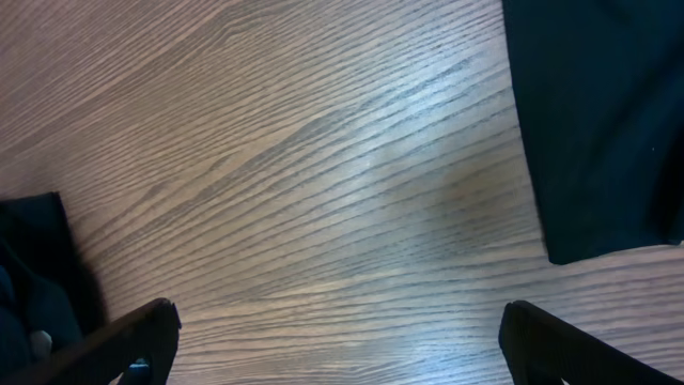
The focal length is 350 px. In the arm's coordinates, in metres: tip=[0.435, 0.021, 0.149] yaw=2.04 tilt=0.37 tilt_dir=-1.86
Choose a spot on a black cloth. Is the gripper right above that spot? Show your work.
Black cloth: at (596, 48)
Spot straight below the gripper: (401, 203)
Error right in the picture ≈ 0.107 m
Error up in the picture ≈ 0.097 m
Picture right, in the arm's axes = (cos(yaw), sin(yaw)) = (cos(2.04), sin(2.04)) = (-0.452, 0.892)
Picture up, in the arm's axes = (-sin(yaw), cos(yaw)) = (-0.892, -0.452)
Move = error right × picture right + error up × picture up = 0.107 × (-0.452, 0.892) + 0.097 × (-0.892, -0.452) = (-0.135, 0.052) m
Goal = tip + move = (0.435, 0.021) + (-0.135, 0.052) = (0.300, 0.073) m
Distance to move = √((-0.135)² + 0.052²) = 0.145 m
Lined up (within 0.02 m)? 0.145 ≥ 0.02, so no
